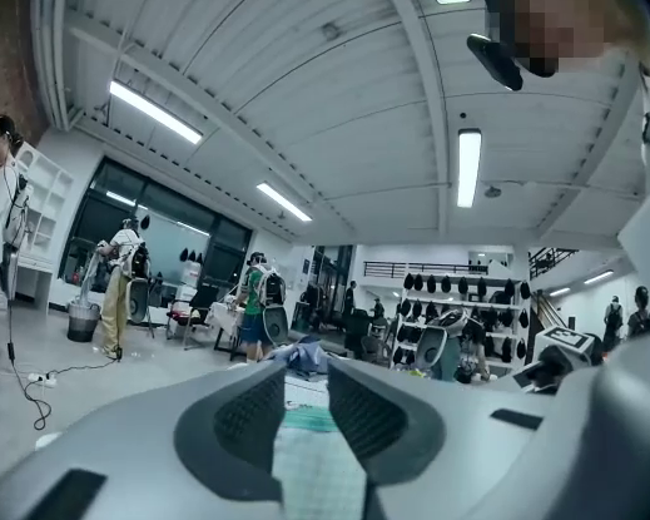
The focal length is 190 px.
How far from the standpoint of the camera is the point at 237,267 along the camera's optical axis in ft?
13.674

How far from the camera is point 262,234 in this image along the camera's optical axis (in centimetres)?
431.1

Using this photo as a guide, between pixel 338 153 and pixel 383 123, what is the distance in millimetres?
687

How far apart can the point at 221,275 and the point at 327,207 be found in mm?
2708

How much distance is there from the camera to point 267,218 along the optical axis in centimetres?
444.1

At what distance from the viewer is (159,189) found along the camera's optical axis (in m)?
2.656

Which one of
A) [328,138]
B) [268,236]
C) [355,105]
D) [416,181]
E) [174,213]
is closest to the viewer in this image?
[355,105]

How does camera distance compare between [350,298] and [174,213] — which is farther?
[350,298]

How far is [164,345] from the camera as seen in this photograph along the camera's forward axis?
1886mm

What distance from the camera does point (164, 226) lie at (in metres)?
2.793

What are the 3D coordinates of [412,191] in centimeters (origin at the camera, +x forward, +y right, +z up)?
(264.3, 130.9, 102.8)

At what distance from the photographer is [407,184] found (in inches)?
99.92

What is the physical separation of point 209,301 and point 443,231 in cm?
425.0

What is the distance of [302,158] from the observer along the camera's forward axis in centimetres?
240.7

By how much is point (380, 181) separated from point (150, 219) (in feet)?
12.805

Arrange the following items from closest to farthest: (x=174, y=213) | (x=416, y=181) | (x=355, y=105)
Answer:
(x=355, y=105) → (x=416, y=181) → (x=174, y=213)

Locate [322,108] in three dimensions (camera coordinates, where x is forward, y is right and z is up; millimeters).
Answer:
(1631, 2, 1528)

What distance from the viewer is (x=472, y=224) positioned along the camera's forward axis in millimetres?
3049

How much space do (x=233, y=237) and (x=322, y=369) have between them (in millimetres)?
3930

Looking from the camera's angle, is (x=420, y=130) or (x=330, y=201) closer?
(x=420, y=130)

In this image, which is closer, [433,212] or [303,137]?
[303,137]

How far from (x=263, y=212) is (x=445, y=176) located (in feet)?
11.869

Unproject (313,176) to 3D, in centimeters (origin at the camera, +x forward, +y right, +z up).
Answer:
(274.6, -15.7, 127.7)
